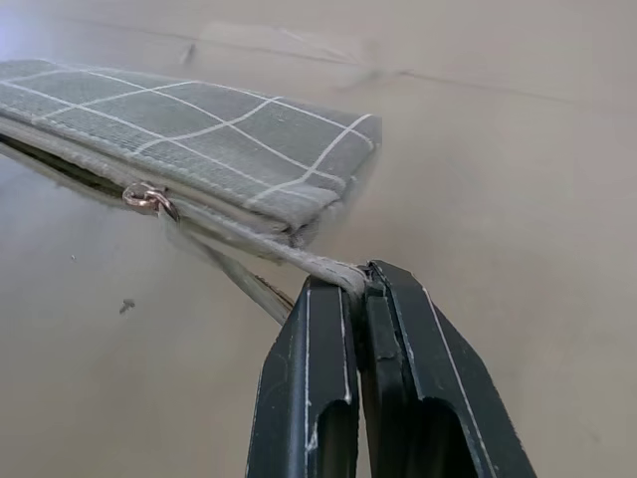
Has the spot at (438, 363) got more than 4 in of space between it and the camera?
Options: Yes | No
No
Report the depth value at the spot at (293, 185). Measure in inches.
4 in
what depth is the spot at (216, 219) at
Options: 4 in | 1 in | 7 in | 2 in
4 in
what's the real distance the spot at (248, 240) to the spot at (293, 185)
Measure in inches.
1 in
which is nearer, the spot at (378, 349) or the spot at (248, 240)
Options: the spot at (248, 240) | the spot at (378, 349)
the spot at (378, 349)
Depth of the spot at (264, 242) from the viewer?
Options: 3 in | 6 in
3 in
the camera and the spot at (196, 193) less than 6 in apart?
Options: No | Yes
Yes
